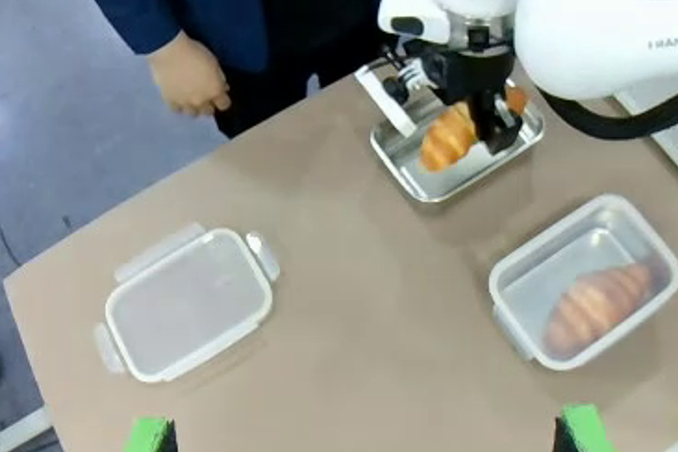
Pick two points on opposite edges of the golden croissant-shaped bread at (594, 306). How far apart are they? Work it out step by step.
Real size ≈ 6.3 cm
Opposite edges: (576, 282), (612, 329)
Size in pixels = √((612 - 576)² + (329 - 282)²) = 59 px
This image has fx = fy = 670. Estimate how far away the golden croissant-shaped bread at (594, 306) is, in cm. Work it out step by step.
Depth = focal length · real size / size in pixels = 670 · 6.3 / 59 = 71.5 cm
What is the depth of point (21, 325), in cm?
76.3
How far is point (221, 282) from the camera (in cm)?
75.8
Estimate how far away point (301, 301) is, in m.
0.747
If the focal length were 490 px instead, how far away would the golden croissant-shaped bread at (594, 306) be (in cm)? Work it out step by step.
Depth = focal length · real size / size in pixels = 490 · 6.3 / 59 = 52.3 cm
